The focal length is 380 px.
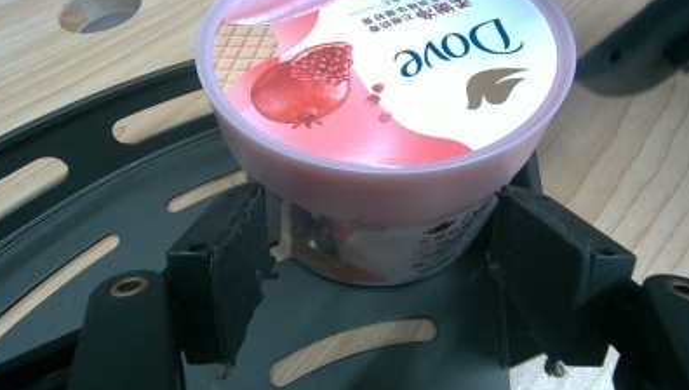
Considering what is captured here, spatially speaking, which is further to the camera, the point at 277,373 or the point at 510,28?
the point at 277,373

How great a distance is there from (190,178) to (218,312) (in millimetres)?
107

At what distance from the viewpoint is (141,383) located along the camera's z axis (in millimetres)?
47

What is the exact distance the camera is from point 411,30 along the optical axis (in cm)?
9.9

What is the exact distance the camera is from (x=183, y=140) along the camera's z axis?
16.9cm

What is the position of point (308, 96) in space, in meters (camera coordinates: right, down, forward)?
(-0.008, -0.023, 0.089)

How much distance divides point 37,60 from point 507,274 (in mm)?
263

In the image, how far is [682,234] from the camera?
0.476 feet

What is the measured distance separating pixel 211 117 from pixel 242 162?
0.097 metres

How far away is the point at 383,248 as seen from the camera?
0.338ft

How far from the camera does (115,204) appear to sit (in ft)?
0.510

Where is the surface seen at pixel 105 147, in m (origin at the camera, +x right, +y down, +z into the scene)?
(-0.096, -0.019, 0.151)

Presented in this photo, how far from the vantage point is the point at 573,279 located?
6.8 centimetres

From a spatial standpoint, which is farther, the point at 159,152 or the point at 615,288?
the point at 159,152

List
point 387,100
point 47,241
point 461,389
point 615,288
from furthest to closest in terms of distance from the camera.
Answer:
1. point 47,241
2. point 461,389
3. point 387,100
4. point 615,288

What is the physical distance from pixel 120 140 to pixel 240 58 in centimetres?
9.0

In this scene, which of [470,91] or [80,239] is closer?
[470,91]

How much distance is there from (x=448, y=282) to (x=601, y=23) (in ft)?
0.616

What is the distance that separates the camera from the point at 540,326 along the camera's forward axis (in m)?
0.079

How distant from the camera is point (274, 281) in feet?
0.454

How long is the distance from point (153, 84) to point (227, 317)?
110 mm

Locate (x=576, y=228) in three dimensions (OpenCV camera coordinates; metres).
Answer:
(0.045, 0.007, 0.073)

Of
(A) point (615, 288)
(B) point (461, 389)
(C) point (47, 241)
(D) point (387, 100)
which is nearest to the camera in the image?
(A) point (615, 288)
